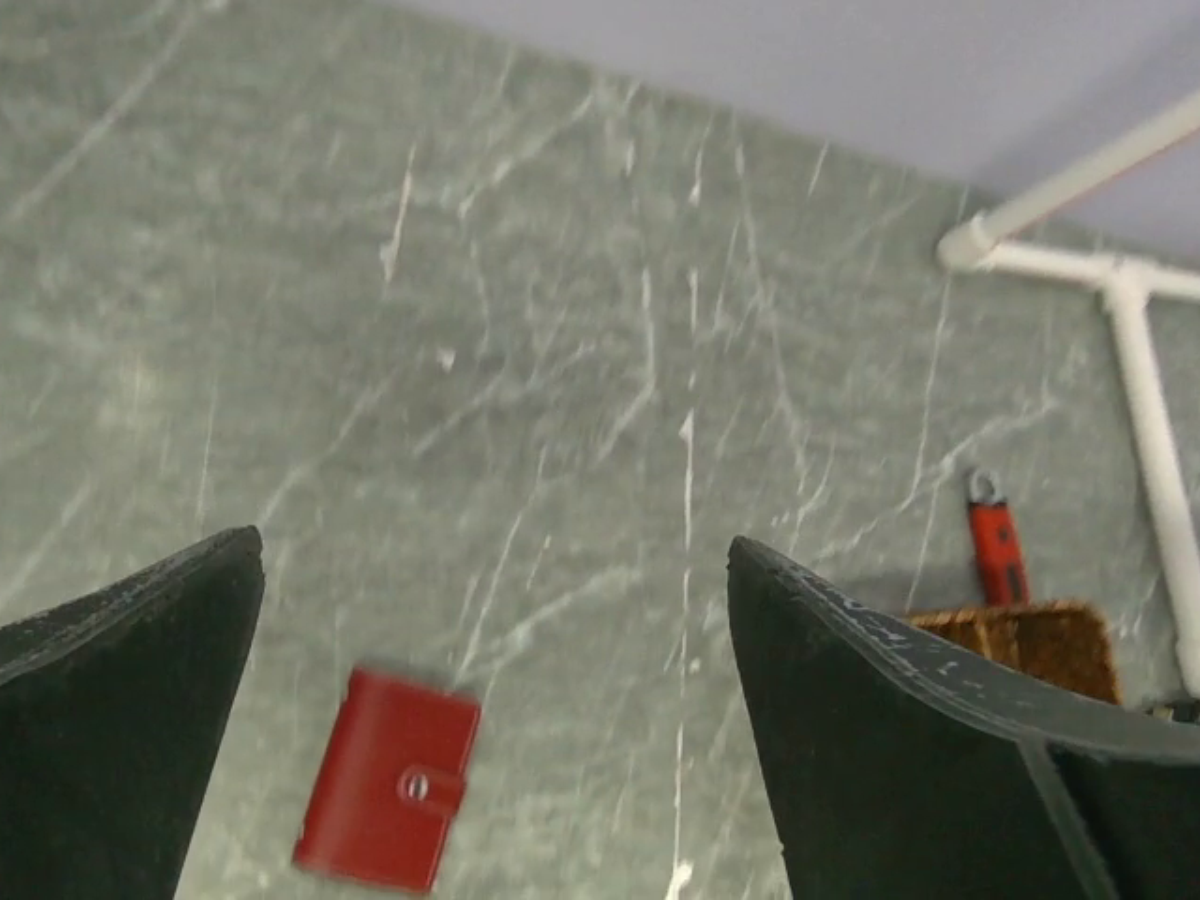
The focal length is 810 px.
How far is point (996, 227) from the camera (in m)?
0.64
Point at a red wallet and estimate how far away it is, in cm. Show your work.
Location: (390, 777)
Edge pixels: (322, 764), (459, 805)
Apparent size = √((459 − 322)² + (805 − 764)²) = 143 px
Actual size ≈ 7.8 cm
Depth = focal length × actual size / apparent size = 810 × 7.8 / 143 = 44.2 cm
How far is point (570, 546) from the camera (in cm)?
52.8
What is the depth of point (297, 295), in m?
0.51
